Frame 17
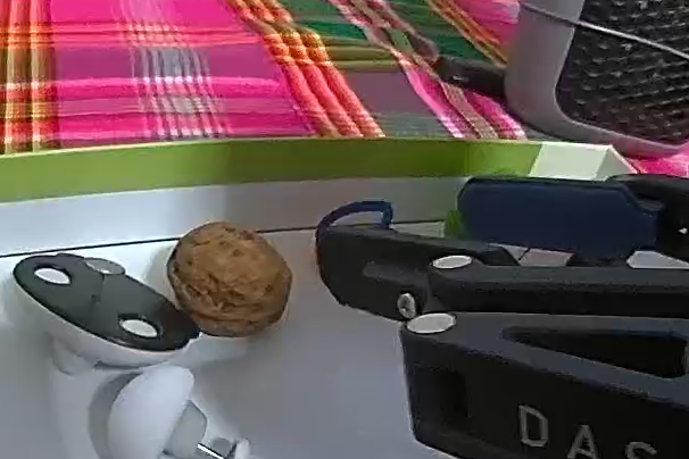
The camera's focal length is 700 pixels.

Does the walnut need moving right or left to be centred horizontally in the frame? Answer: right
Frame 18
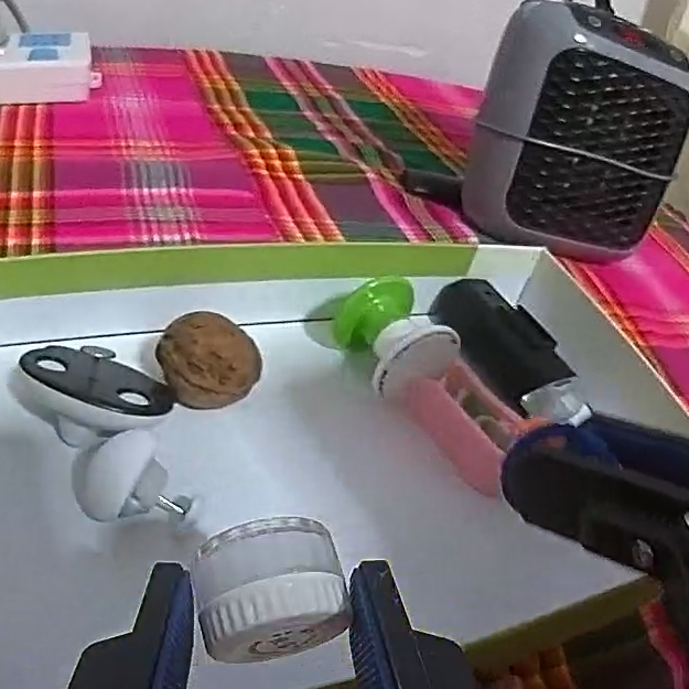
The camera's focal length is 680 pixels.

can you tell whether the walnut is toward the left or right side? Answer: left
